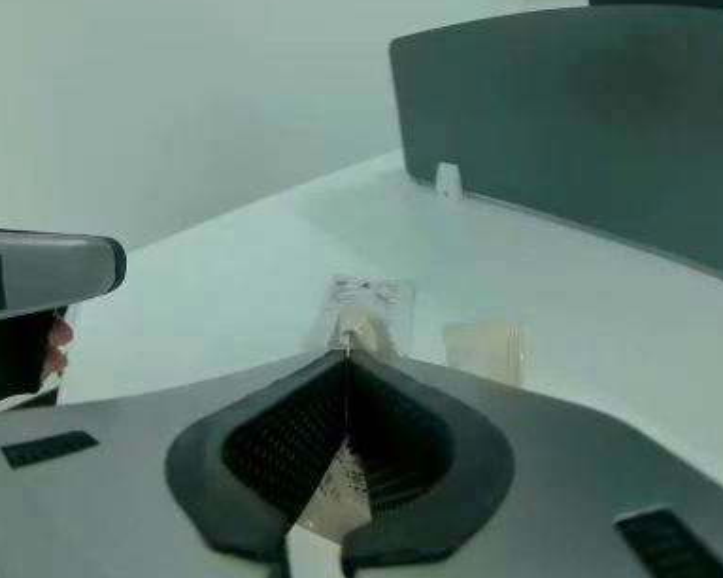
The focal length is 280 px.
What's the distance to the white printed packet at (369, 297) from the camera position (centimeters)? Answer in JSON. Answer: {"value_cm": 27.9}
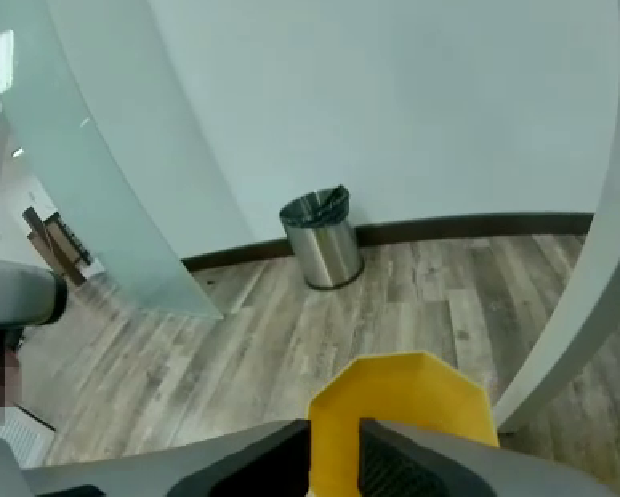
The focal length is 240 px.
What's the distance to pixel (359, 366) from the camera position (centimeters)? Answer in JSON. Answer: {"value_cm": 29.6}
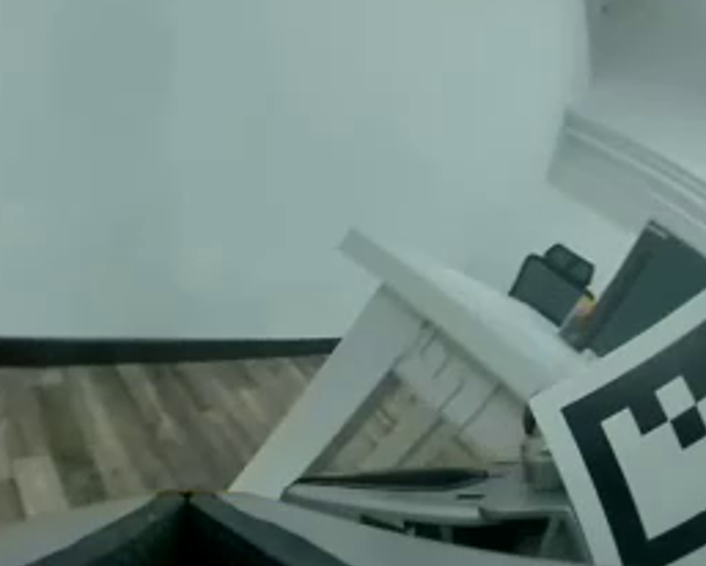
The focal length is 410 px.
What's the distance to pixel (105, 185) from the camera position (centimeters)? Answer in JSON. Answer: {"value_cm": 76.9}
